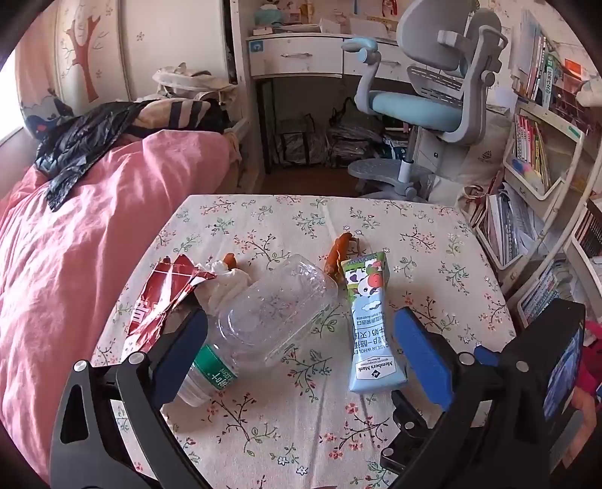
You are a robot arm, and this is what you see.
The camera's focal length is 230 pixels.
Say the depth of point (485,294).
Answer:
22 centimetres or so.
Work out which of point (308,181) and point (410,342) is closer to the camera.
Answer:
Point (410,342) is closer to the camera.
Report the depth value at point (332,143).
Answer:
128 centimetres.
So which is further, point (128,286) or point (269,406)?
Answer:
Point (128,286) lies farther out.
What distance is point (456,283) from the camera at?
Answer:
About 24 centimetres from the camera.
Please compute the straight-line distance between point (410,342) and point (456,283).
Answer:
I get 21 centimetres.
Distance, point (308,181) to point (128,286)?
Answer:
My estimate is 114 centimetres.
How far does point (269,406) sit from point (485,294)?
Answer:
28 centimetres
